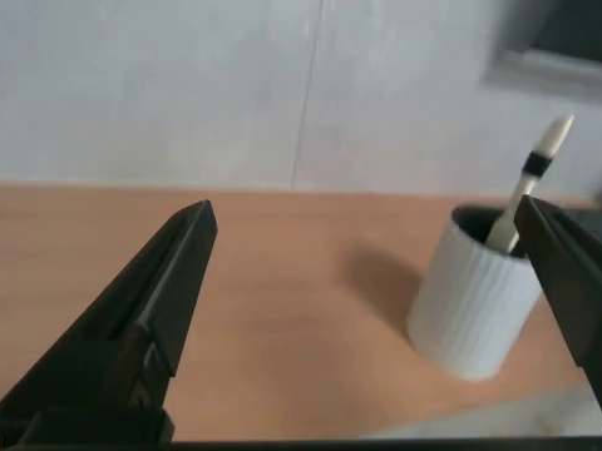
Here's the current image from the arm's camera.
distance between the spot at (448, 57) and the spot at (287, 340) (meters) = 0.663
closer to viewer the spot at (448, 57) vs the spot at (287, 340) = spot at (287, 340)
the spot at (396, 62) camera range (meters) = 0.796
